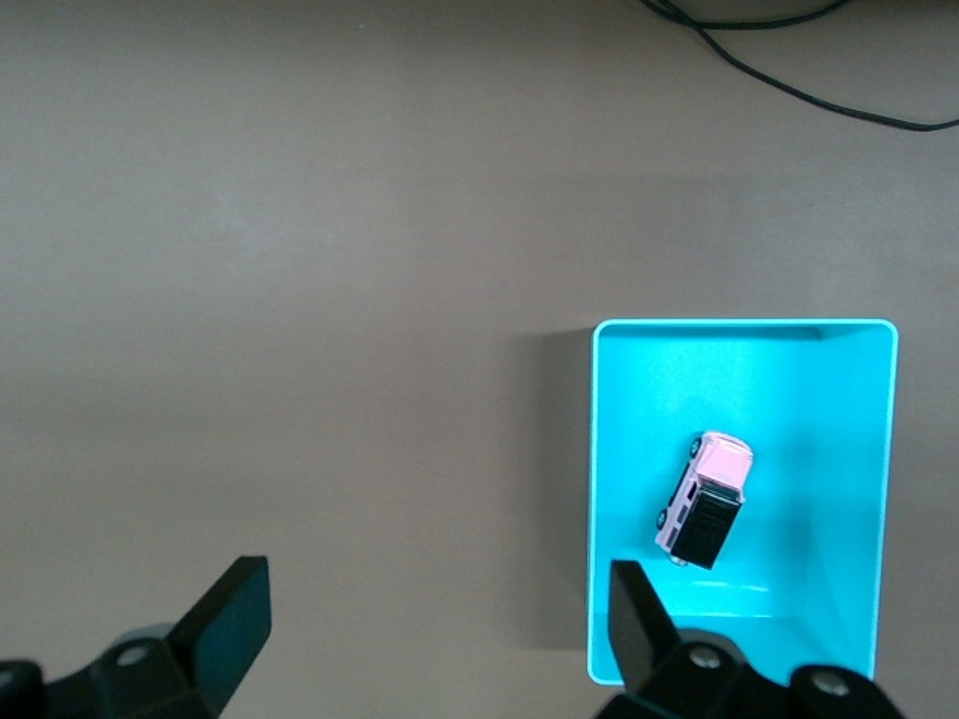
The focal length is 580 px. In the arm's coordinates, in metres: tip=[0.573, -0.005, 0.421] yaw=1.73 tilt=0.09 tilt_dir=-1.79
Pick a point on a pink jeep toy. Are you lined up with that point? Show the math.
Pink jeep toy: at (694, 525)
Where the gripper would land: (504, 386)
Error right in the image ≈ 0.177 m
Error up in the image ≈ -0.122 m
Image right, in the arm's axes = (cos(yaw), sin(yaw)) = (cos(1.73), sin(1.73)) = (-0.159, 0.987)
Image up, in the arm's axes = (-sin(yaw), cos(yaw)) = (-0.987, -0.159)
Move = error right · image right + error up · image up = 0.177 · (-0.159, 0.987) + (-0.122) · (-0.987, -0.159) = (0.092, 0.194) m
Goal = tip + move = (0.573, -0.005) + (0.092, 0.194) = (0.665, 0.189) m
Length of the move = √(0.092² + 0.194²) = 0.215 m
Lined up (within 0.02 m)? 0.215 ≥ 0.02, so no
